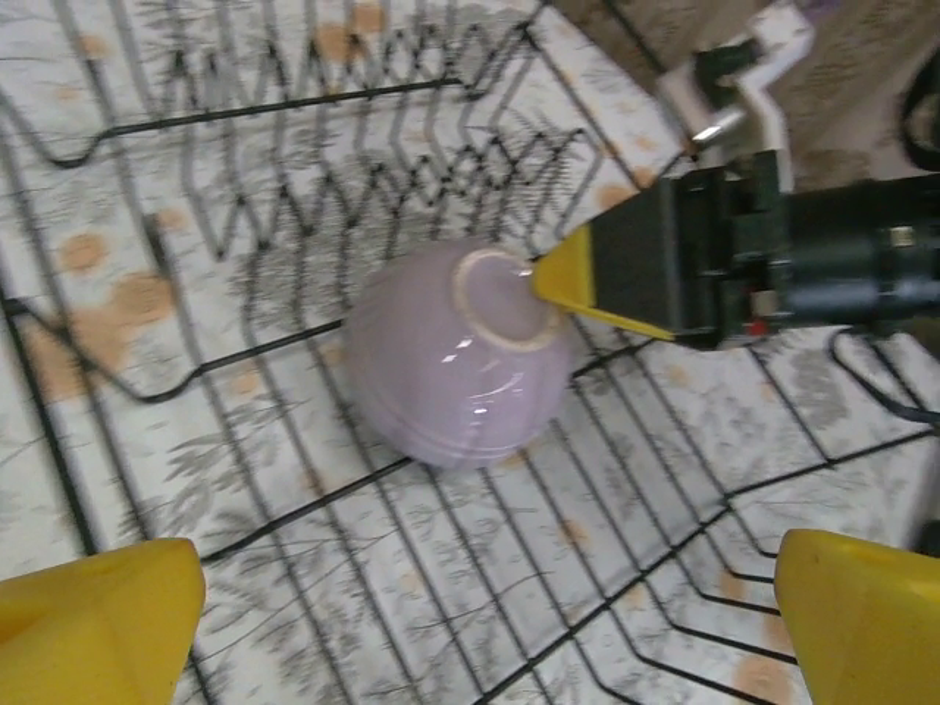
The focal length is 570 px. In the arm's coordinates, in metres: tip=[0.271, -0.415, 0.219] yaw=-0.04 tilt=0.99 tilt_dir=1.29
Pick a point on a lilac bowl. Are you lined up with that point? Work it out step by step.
Lilac bowl: at (458, 359)
Going straight down, the gripper lands at: (340, 625)
Offset right in the picture ~ 0.030 m
Offset up in the picture ~ 0.099 m
Picture right, in the arm's axes = (cos(yaw), sin(yaw)) = (cos(-0.04), sin(-0.04)) = (0.999, -0.040)
Picture up, in the arm's axes = (-sin(yaw), cos(yaw)) = (0.040, 0.999)
Move = offset right * picture right + offset up * picture up = 0.030 * (0.999, -0.040) + 0.099 * (0.040, 0.999) = (0.034, 0.098) m
Target = tip + move = (0.271, -0.415) + (0.034, 0.098) = (0.305, -0.317) m
Distance to move = sqrt(0.034**2 + 0.098**2) = 0.104 m
Lined up (within 0.02 m)? 0.104 >= 0.02, so no
